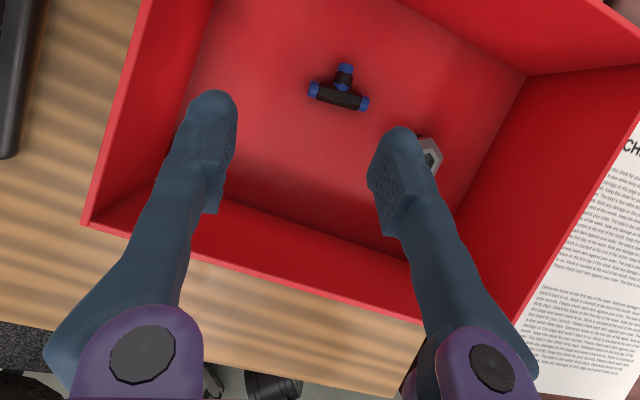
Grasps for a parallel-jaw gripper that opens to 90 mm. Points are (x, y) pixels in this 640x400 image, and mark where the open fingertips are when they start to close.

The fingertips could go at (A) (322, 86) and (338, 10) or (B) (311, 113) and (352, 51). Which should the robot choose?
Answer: B

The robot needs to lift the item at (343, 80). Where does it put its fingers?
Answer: [[331, 119], [349, 49]]

